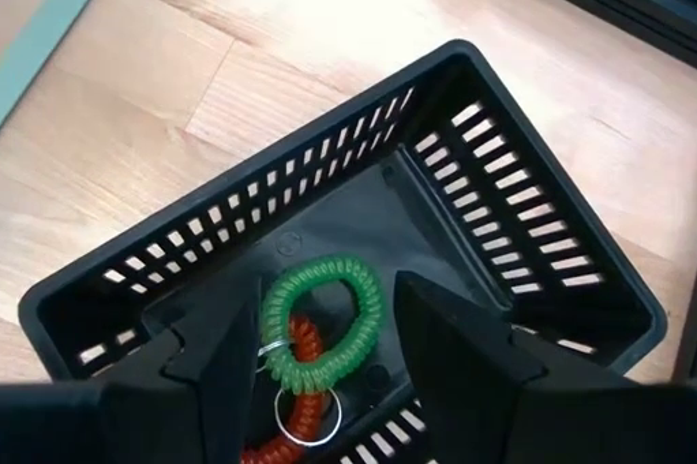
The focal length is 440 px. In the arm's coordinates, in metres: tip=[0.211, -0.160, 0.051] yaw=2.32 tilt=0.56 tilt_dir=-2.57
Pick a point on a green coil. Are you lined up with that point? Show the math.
Green coil: at (321, 320)
Spot straight below the gripper: (303, 295)
Offset right in the picture ≈ 0.008 m
Offset up in the picture ≈ -0.009 m
Picture right, in the arm's axes = (cos(yaw), sin(yaw)) = (cos(2.32), sin(2.32)) = (-0.681, 0.732)
Picture up, in the arm's axes = (-sin(yaw), cos(yaw)) = (-0.732, -0.681)
Move = offset right × picture right + offset up × picture up = 0.008 × (-0.681, 0.732) + (-0.009) × (-0.732, -0.681) = (0.001, 0.012) m
Target = tip + move = (0.211, -0.160) + (0.001, 0.012) = (0.212, -0.148) m
Distance to move = √(0.001² + 0.012²) = 0.012 m
Lined up (within 0.02 m)? 0.012 < 0.02, so yes
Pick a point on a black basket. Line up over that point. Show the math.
Black basket: at (498, 190)
Spot straight below the gripper: (303, 295)
Offset right in the picture ≈ 0.067 m
Offset up in the picture ≈ 0.037 m
Picture right, in the arm's axes = (cos(yaw), sin(yaw)) = (cos(2.32), sin(2.32)) = (-0.681, 0.732)
Picture up, in the arm's axes = (-sin(yaw), cos(yaw)) = (-0.732, -0.681)
Move = offset right × picture right + offset up × picture up = 0.067 × (-0.681, 0.732) + 0.037 × (-0.732, -0.681) = (-0.073, 0.024) m
Target = tip + move = (0.211, -0.160) + (-0.073, 0.024) = (0.138, -0.136) m
Distance to move = √((-0.073)² + 0.024²) = 0.077 m
Lined up already (within 0.02 m)? 0.077 ≥ 0.02, so no
